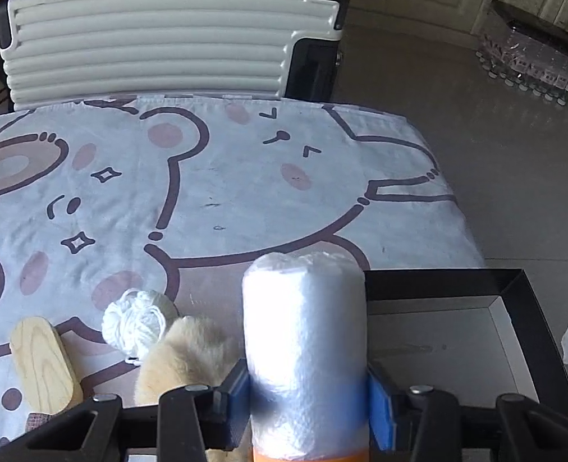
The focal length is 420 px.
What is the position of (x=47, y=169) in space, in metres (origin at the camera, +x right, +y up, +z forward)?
(-0.293, 0.082, 0.456)

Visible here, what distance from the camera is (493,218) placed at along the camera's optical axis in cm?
76.5

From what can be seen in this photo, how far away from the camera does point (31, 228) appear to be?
39.2 centimetres

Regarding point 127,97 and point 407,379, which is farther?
point 127,97

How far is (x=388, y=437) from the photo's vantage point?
0.10 meters

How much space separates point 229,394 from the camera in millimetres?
109

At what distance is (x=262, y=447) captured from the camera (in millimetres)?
123

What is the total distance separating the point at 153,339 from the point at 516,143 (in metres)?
1.05

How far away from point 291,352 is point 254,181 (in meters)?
0.36

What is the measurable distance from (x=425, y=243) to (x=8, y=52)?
0.61 meters

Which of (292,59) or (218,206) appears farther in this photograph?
(292,59)

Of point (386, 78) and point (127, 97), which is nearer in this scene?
point (127, 97)

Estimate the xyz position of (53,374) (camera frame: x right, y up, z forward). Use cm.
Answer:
(-18.3, -10.7, 27.7)

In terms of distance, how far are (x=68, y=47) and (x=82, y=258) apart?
31.1 cm

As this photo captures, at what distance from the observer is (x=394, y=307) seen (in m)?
0.37

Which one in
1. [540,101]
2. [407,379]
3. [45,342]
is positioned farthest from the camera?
[540,101]

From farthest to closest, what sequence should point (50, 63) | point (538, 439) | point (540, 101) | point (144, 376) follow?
point (540, 101)
point (50, 63)
point (144, 376)
point (538, 439)

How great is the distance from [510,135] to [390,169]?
71.6 cm

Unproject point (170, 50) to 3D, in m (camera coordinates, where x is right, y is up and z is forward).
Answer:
(-0.154, 0.245, 0.515)

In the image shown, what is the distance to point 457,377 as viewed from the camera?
33.9 centimetres

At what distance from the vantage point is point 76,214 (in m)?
0.41

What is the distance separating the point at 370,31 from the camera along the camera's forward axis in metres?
1.31

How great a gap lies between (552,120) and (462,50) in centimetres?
43.3
